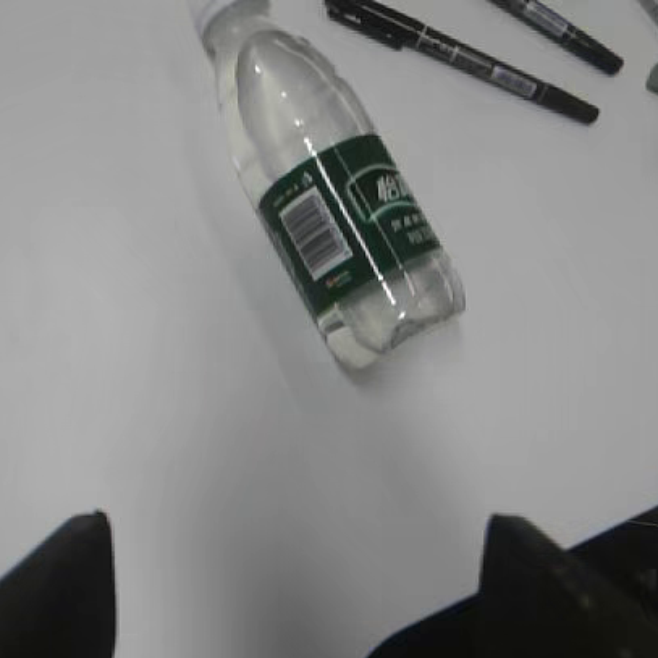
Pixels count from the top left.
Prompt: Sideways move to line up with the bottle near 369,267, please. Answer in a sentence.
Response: To be in line with the bottle near 369,267, the fingertips should slide 30 millimetres to the right.

